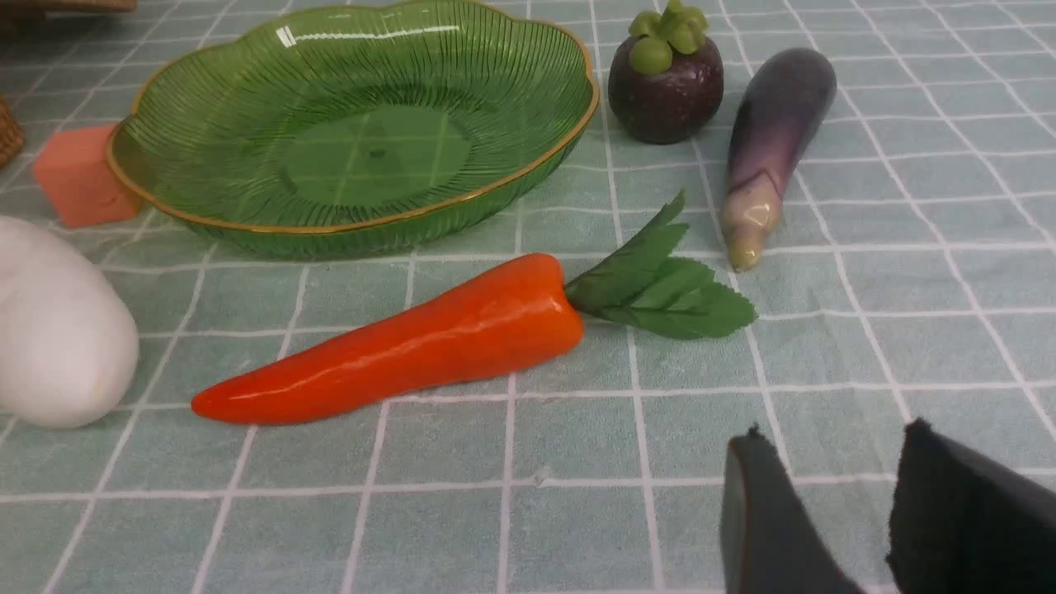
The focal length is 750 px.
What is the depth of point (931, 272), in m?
0.327
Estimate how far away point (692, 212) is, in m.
0.369
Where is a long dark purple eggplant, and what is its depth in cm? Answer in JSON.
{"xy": [772, 124], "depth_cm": 36.4}
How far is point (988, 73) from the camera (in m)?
0.462
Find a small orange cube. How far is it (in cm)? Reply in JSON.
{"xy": [77, 182], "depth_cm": 37.0}
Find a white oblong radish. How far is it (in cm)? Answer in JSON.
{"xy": [58, 330], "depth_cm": 25.7}
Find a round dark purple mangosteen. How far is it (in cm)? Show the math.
Pixel: (663, 82)
Endpoints: (608, 96), (720, 54)
Span in the image = √((720 − 608)² + (96 − 54)²) = 120 px
Actual span ≈ 6.3 cm
Distance from the camera = focal length × actual span / span in the image = 750 × 6.3 / 120 = 39.4 cm
